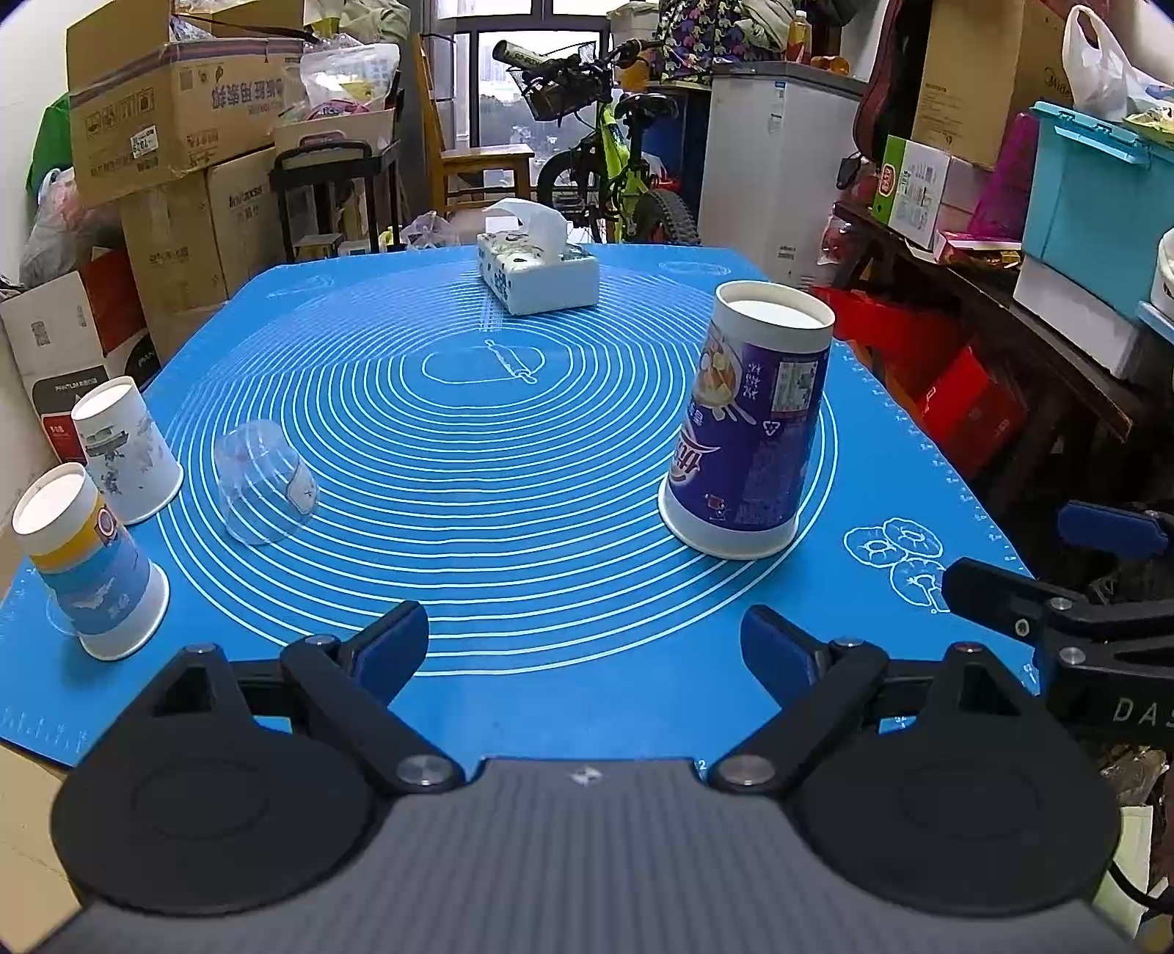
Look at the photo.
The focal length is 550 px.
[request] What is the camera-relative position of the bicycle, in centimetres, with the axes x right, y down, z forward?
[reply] 5.6, -65.3, 110.0
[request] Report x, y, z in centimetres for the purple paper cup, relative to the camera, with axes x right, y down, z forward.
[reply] 6.7, 0.4, 25.2
